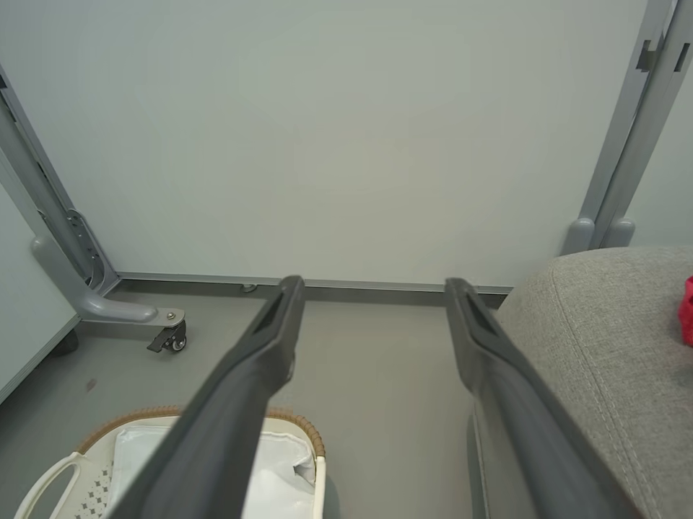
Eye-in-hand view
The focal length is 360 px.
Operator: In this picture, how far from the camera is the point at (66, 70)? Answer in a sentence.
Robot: The point at (66, 70) sits about 55.5 centimeters away.
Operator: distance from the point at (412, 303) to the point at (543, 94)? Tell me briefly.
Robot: Around 45.8 centimeters, point to point.
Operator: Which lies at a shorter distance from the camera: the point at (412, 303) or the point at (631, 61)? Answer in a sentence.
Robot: The closer one is the point at (631, 61).
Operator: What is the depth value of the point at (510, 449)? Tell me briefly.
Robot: Depth: 6.4 centimeters.
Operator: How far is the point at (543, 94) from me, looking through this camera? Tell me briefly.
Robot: Depth: 47.9 centimeters.
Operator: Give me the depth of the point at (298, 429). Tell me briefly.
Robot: 42.1 centimeters.
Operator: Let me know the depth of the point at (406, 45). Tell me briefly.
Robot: 47.0 centimeters.
